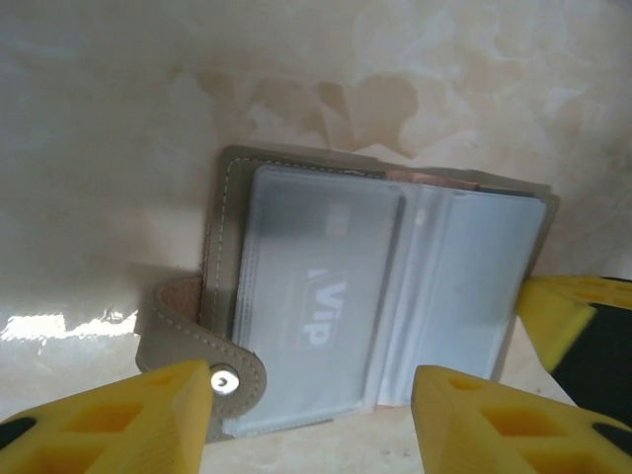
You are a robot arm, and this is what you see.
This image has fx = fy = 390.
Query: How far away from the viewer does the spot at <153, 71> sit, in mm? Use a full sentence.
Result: From the viewpoint of this photo, the spot at <153, 71> is 100mm away.
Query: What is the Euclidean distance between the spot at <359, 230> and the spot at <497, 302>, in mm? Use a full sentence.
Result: Between the spot at <359, 230> and the spot at <497, 302>, the distance is 86mm.
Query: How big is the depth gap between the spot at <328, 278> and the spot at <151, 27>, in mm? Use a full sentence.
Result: The depth gap between the spot at <151, 27> and the farther spot at <328, 278> is 39mm.
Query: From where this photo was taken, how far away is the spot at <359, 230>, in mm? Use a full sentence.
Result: The spot at <359, 230> has a depth from the camera of 137mm.
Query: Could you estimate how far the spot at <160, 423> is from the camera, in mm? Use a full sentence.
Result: Judging by eye, the spot at <160, 423> is 65mm from the camera.
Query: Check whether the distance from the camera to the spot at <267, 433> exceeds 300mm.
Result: No.
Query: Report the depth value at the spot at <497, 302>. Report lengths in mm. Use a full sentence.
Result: From the viewpoint of this photo, the spot at <497, 302> is 177mm away.
